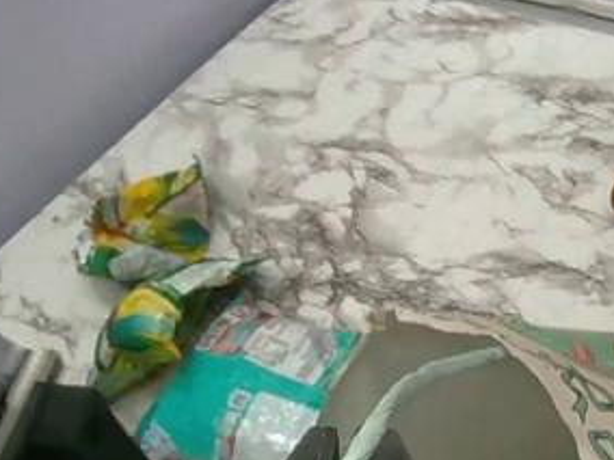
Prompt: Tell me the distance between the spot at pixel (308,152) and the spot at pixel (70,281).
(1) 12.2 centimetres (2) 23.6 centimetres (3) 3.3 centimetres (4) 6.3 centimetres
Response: (2) 23.6 centimetres

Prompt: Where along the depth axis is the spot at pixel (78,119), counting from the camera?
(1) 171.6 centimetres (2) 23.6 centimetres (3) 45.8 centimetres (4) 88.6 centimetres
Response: (4) 88.6 centimetres

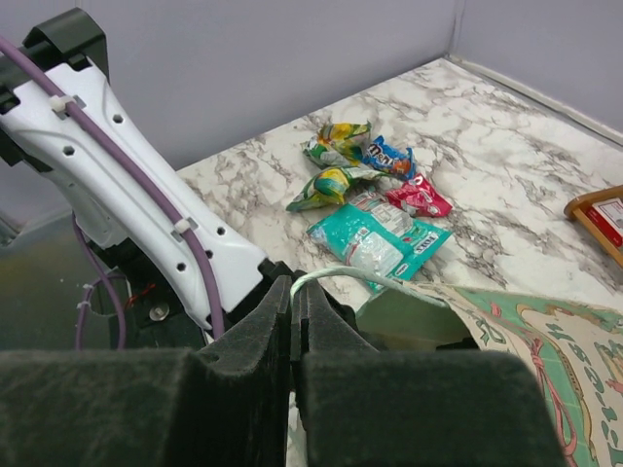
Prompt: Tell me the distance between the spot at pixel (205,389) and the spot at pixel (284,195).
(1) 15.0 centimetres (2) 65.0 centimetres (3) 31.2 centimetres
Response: (2) 65.0 centimetres

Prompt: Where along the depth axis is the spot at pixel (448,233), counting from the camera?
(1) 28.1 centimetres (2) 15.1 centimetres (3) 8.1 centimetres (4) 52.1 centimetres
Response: (4) 52.1 centimetres

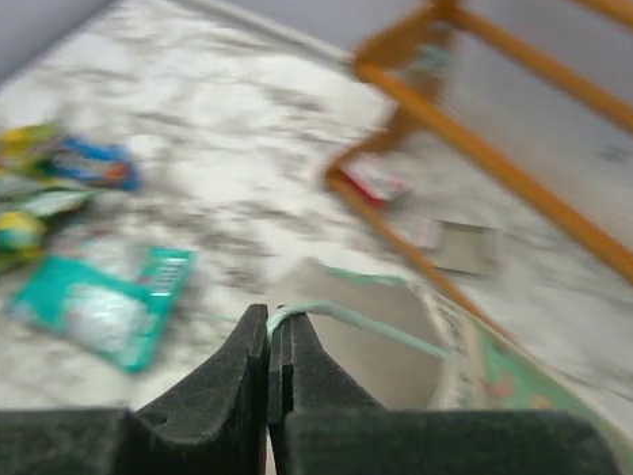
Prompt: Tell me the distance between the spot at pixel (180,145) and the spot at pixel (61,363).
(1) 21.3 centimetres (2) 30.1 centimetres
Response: (2) 30.1 centimetres

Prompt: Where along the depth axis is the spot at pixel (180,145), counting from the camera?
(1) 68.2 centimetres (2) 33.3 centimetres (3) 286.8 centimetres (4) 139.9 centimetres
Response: (1) 68.2 centimetres

